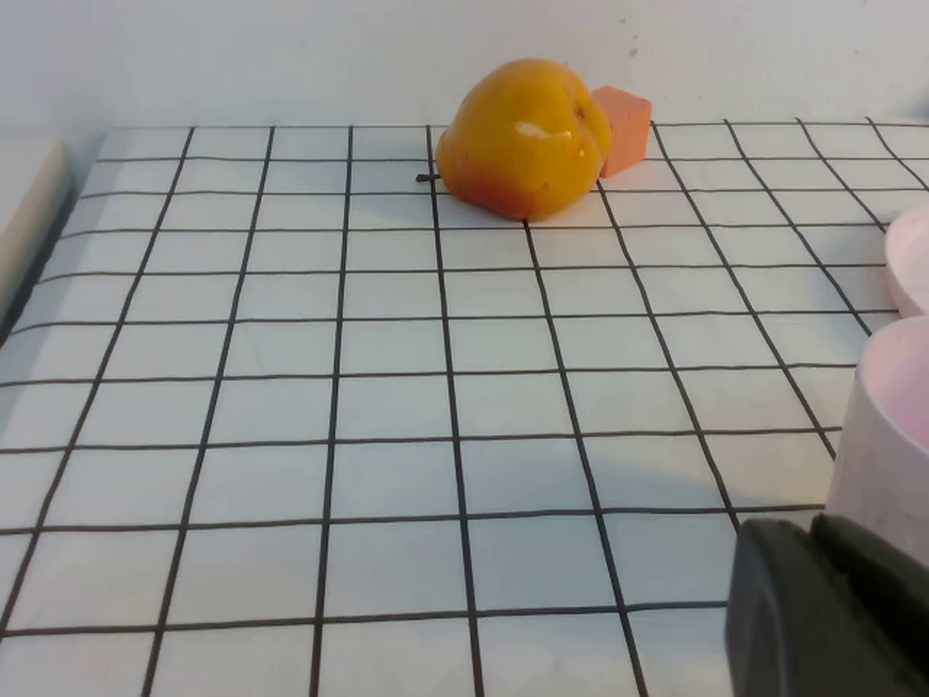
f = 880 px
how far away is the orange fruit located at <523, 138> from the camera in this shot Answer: The orange fruit located at <523, 138> sits 44.4 cm from the camera.
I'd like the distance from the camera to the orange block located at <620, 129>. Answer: The range from the camera to the orange block located at <620, 129> is 51.1 cm.
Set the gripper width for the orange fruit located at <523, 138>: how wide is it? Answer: The true width of the orange fruit located at <523, 138> is 8.1 cm.
